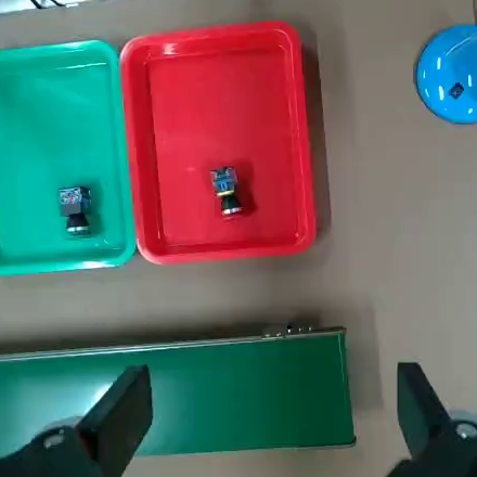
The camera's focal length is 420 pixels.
**If the camera pans steadily, which direction, left or right, keeps the green tray located at (37, 113) in view the longest?**
left

**To move the green tray located at (37, 113) toward the frame edge it is already nearest, should the wrist yaw right or left?**
right

